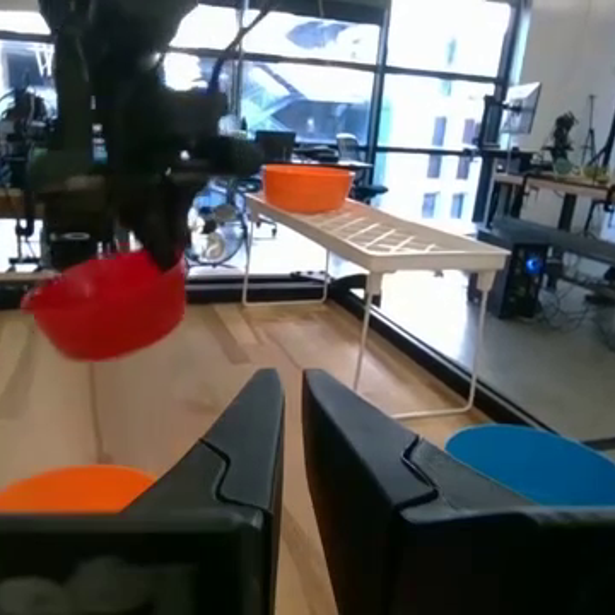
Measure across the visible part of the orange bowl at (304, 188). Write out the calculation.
Real size ~ 9.9 cm
Opposite edges: (265, 188), (349, 188)
Apparent size = 349 - 265 = 84 px
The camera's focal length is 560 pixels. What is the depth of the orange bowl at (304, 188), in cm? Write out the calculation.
Distance = focal length * real size / apparent size = 560 * 9.9 / 84 = 66.0 cm
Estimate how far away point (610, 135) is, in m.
3.972
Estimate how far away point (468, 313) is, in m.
3.676
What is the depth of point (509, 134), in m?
4.278
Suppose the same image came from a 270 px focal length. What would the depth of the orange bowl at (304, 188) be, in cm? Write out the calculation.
Distance = focal length * real size / apparent size = 270 * 9.9 / 84 = 31.8 cm
